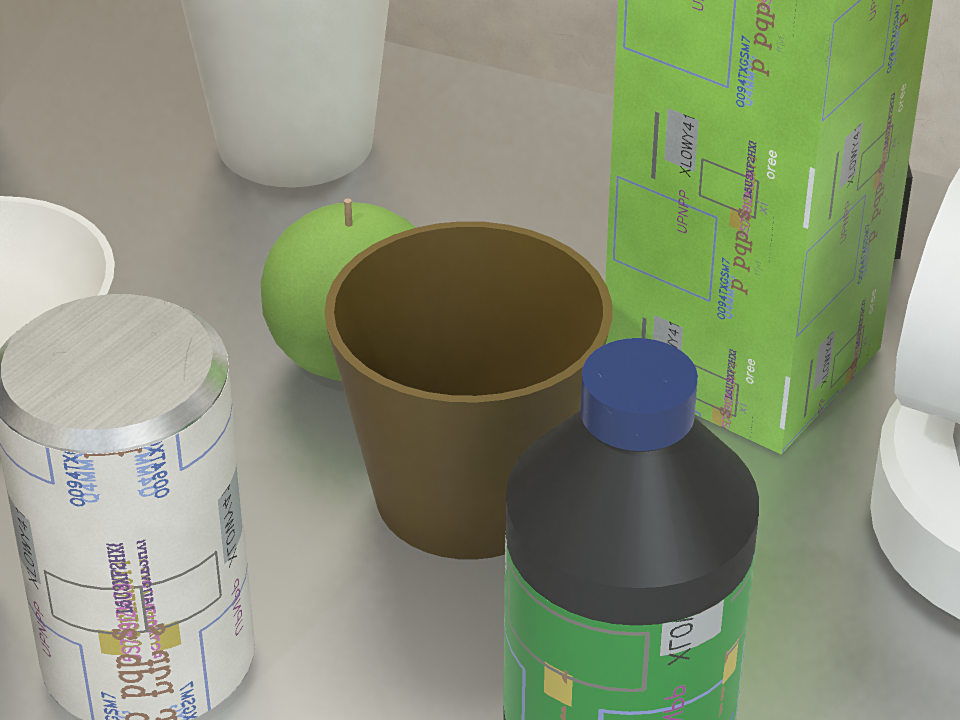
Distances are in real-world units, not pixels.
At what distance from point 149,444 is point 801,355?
0.24 metres

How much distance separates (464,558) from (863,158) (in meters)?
0.18

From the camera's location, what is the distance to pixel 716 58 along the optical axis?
2.265ft

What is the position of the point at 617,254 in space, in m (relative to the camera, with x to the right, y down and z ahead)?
(0.047, -0.036, 0.763)

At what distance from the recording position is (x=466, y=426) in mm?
677

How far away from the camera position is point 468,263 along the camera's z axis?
74.1 cm

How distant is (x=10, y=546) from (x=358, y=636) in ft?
0.40

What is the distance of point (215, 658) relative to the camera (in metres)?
0.66

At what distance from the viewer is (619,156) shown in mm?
738

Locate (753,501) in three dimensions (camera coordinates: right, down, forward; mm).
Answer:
(74, 38, 604)

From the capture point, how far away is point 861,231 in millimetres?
746

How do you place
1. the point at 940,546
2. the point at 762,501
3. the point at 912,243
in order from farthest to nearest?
the point at 912,243 → the point at 762,501 → the point at 940,546

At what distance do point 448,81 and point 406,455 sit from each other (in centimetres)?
29.0

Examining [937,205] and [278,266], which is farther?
[937,205]

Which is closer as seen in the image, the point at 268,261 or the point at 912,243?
the point at 268,261

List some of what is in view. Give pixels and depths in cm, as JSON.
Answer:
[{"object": "cup", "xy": [460, 342], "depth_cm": 75.6}, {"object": "bottle", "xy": [628, 552], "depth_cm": 58.2}]

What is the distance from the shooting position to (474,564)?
2.389 feet

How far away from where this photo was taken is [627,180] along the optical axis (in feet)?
2.43
